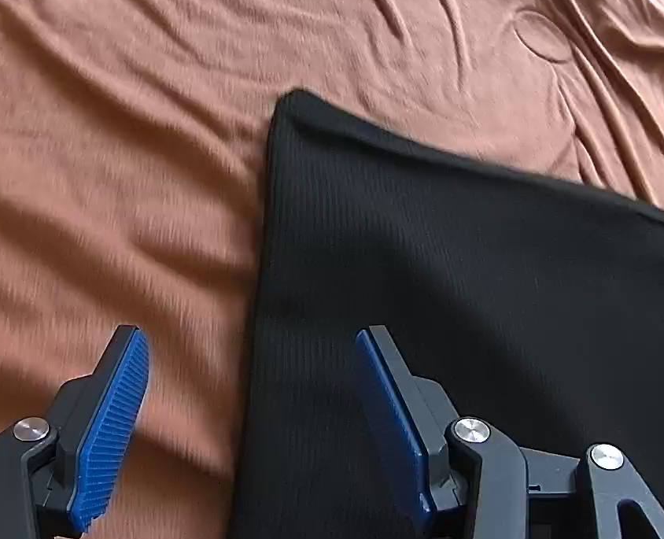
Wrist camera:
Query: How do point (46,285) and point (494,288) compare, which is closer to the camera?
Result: Point (46,285)
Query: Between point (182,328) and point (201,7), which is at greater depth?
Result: Point (201,7)
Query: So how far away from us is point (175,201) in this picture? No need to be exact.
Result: 195 millimetres
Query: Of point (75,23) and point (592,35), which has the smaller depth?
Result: Point (75,23)
